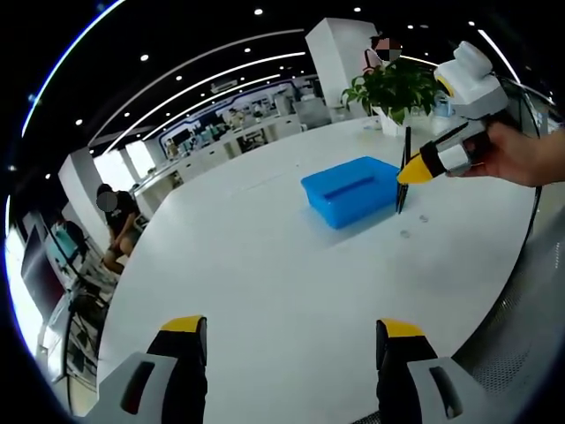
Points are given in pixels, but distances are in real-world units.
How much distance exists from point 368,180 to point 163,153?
6.18 m

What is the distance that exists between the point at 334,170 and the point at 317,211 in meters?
0.09

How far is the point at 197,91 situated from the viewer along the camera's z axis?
11.551 feet

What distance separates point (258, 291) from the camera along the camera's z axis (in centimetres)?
24.8

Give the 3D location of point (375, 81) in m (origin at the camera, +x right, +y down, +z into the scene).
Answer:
(0.300, -0.535, 0.472)

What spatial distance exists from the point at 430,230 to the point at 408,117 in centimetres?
57.3

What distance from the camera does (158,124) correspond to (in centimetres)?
391.1

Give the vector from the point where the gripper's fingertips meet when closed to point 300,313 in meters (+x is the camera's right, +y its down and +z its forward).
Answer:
(0.005, 0.042, 0.092)

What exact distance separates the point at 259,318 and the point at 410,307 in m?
0.18

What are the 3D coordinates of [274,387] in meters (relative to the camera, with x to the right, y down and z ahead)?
(-0.019, 0.164, 0.142)

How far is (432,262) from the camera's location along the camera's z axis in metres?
0.20

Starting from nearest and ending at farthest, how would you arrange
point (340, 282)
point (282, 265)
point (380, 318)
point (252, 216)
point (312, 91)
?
point (380, 318) < point (340, 282) < point (282, 265) < point (252, 216) < point (312, 91)

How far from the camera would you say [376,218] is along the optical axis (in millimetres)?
291

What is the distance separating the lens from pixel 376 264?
8.91 inches

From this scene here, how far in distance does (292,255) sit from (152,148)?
6.25 m

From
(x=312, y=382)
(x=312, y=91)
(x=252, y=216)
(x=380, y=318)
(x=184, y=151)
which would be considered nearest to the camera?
(x=312, y=382)

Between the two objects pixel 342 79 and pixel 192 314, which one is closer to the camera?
pixel 192 314

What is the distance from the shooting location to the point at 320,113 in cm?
220.9

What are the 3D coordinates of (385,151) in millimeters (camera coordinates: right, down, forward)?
(291, -244, 503)

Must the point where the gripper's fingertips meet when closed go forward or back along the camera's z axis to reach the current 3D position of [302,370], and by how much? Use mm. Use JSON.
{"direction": "forward", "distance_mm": 37}

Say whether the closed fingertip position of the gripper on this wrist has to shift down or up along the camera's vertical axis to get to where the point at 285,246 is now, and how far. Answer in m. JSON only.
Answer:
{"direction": "up", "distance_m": 0.029}

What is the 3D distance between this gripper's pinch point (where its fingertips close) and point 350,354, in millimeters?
95

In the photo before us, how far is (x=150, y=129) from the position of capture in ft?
12.55

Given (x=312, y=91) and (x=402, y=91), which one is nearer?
(x=402, y=91)

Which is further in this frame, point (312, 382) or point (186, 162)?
point (186, 162)

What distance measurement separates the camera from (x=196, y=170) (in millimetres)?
2215

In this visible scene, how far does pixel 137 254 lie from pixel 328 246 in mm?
616
